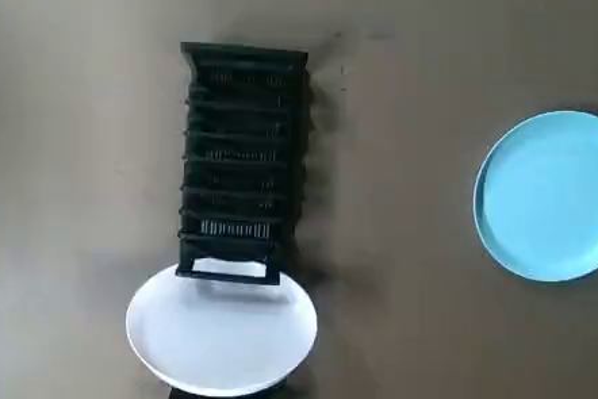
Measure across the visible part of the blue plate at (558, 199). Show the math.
True span ≈ 18.5 cm
Edge pixels: (559, 111), (559, 280)
Apparent span = 280 - 111 = 169 px
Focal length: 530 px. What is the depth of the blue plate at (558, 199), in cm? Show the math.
Distance = focal length × true span / apparent span = 530 × 18.5 / 169 = 58.0 cm
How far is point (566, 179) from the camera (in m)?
0.573
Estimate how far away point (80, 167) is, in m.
0.577
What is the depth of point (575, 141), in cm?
56.5
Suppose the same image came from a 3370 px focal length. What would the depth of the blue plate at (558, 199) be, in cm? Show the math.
Distance = focal length × true span / apparent span = 3370 × 18.5 / 169 = 368.9 cm
